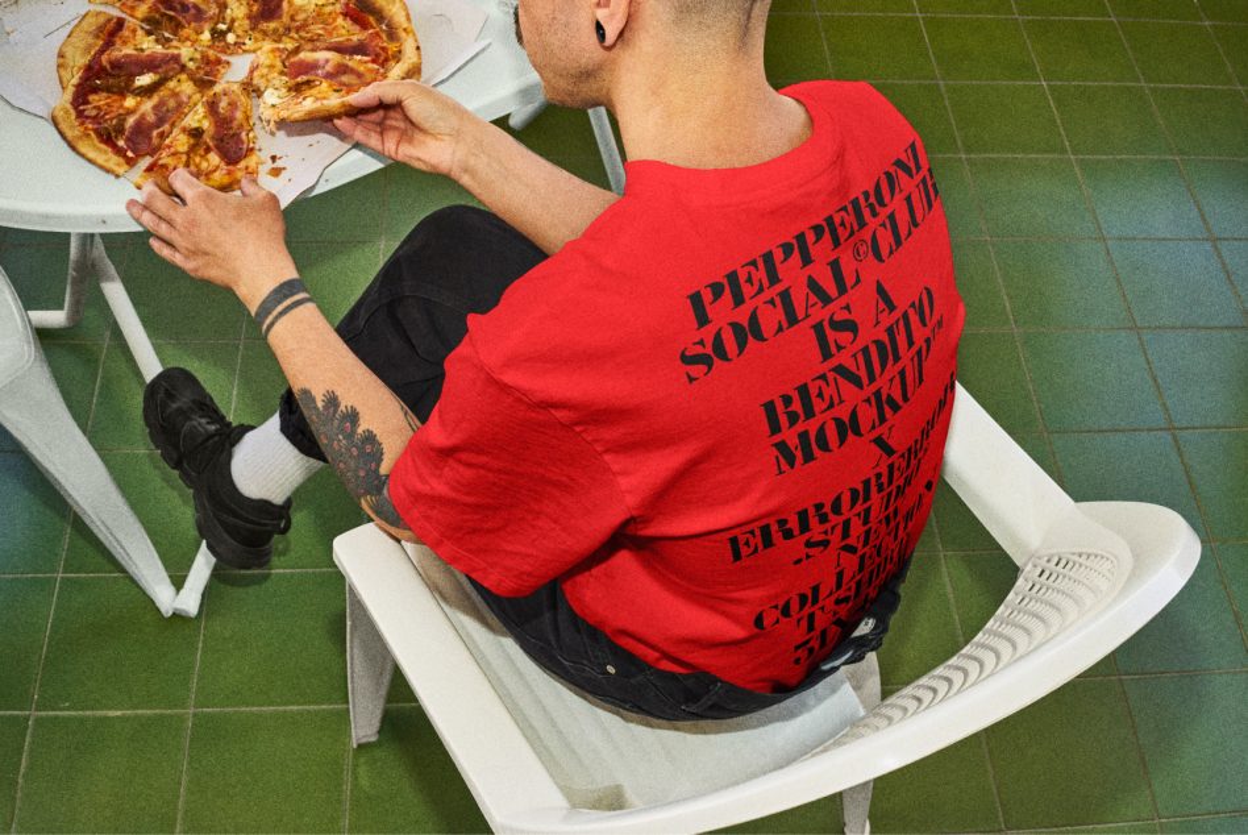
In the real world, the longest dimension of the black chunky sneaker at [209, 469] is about 0.8 feet.
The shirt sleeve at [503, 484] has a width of 0.6 feet.
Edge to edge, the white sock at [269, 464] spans 0.3 feet.
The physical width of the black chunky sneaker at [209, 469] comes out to 0.3 feet.
